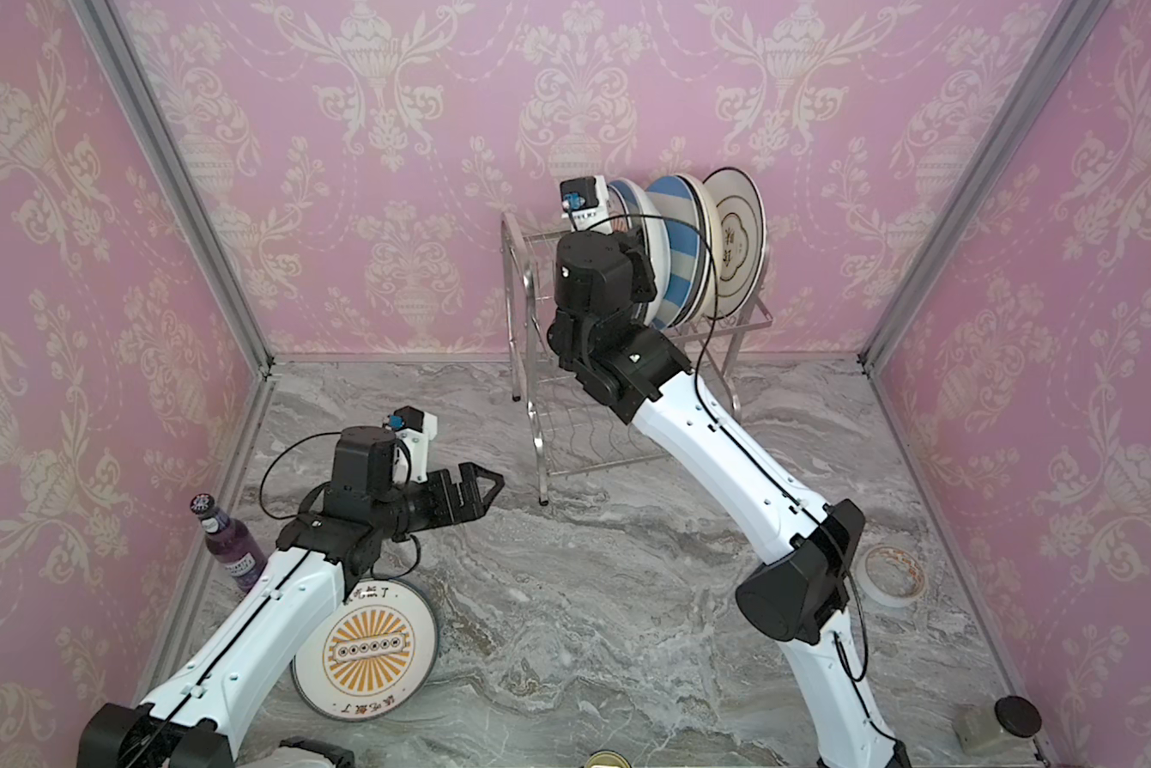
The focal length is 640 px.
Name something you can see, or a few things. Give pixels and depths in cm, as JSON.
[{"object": "tape roll", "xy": [890, 575], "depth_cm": 95.2}]
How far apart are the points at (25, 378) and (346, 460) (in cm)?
38.7
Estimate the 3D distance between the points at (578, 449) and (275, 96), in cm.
69.9
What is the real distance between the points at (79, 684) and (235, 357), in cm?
60.4
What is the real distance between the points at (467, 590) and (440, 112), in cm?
69.0
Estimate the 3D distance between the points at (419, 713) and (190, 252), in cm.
80.3
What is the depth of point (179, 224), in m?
1.00
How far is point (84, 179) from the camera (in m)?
0.79
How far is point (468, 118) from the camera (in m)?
0.91
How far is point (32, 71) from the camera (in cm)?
72.0
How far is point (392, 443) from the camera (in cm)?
66.4
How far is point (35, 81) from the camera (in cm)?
72.5
